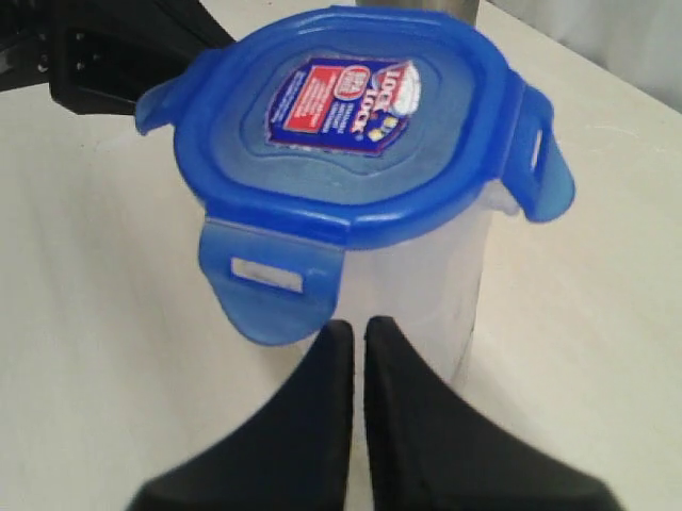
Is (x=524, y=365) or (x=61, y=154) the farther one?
(x=61, y=154)

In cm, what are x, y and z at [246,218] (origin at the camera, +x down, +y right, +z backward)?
(-0.3, -2.0, -11.1)

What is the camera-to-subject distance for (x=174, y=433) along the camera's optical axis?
27.3cm

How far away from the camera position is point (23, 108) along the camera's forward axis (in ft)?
1.612

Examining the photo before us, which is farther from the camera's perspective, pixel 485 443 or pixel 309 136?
pixel 309 136

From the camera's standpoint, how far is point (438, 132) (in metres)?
0.115

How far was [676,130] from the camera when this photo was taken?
1.171 feet

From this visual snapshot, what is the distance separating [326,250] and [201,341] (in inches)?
8.70

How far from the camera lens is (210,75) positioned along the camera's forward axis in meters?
0.144

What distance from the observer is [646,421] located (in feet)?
0.803

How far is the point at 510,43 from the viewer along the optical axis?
446 mm

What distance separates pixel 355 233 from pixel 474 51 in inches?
2.41

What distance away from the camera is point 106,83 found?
18.1cm

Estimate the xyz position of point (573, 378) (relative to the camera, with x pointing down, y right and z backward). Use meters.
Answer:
(0.071, 0.116, -0.262)

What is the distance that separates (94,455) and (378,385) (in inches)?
9.53

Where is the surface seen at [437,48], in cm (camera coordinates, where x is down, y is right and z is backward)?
(-4.8, 2.5, -13.5)

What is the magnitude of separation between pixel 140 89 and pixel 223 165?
8.5 cm

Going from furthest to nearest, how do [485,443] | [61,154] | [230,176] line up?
[61,154] → [230,176] → [485,443]

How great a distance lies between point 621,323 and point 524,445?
24.5 cm

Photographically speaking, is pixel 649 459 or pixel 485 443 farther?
pixel 649 459

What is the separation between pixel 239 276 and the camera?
11.8 cm

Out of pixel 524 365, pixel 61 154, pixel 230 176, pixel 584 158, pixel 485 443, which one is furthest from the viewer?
pixel 61 154

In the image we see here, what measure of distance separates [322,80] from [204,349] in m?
0.213
